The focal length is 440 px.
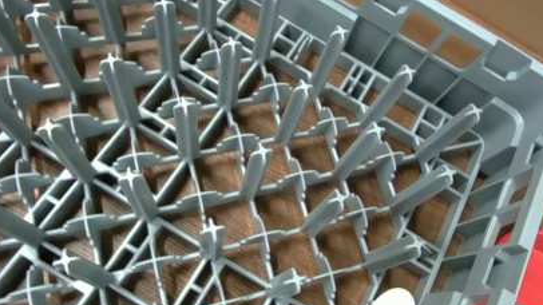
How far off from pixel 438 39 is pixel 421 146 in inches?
3.23

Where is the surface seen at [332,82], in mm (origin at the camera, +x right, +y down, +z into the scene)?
(54, -62, 387)

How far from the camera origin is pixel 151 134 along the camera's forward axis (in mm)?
335

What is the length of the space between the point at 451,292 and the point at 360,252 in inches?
2.99

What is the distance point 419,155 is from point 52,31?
277mm

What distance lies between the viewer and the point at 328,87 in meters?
0.366

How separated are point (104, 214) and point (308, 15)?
22.7 cm

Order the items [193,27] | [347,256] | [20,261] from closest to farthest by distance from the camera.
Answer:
[20,261]
[347,256]
[193,27]

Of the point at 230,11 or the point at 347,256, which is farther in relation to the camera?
the point at 230,11

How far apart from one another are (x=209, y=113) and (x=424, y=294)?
21.8cm

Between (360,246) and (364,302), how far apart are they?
0.142ft

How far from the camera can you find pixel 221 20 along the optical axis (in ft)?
1.257

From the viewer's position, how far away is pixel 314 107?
1.223 feet

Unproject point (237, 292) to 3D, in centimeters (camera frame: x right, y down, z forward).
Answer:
(-2.4, 9.9, 30.4)

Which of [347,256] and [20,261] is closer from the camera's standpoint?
[20,261]

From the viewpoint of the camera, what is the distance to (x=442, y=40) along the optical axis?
0.323 m

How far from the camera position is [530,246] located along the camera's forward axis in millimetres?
244

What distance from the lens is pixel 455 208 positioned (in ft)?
1.139

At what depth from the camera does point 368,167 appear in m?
0.349

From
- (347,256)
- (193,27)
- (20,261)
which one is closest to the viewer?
(20,261)

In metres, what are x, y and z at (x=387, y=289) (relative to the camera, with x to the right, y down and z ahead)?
(0.089, 0.105, 0.323)

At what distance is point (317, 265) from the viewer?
12.62 inches

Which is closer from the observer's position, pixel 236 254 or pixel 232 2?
pixel 236 254
